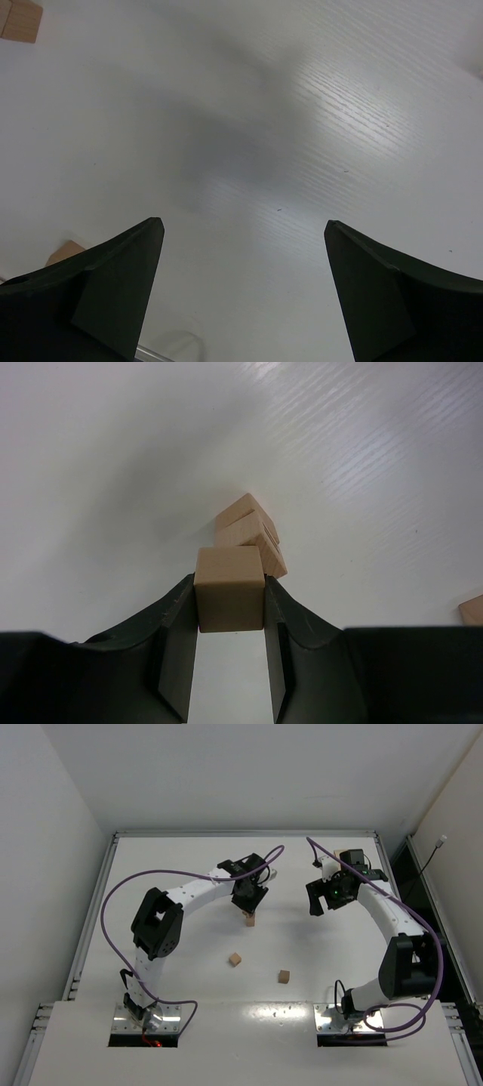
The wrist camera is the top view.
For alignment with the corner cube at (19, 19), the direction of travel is left.
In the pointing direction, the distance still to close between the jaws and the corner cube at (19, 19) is 160 mm.
